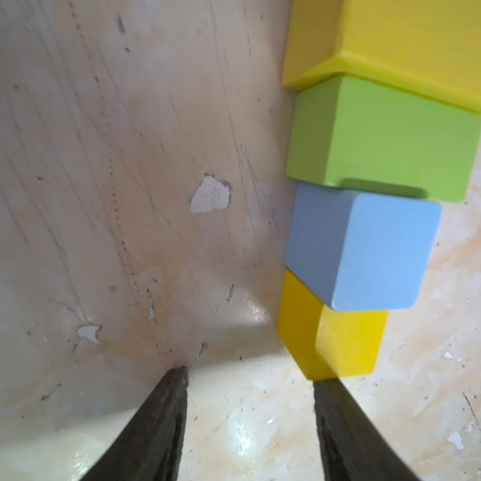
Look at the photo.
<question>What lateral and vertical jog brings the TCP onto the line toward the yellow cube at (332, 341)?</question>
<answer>2.6cm to the right; 2.4cm up</answer>
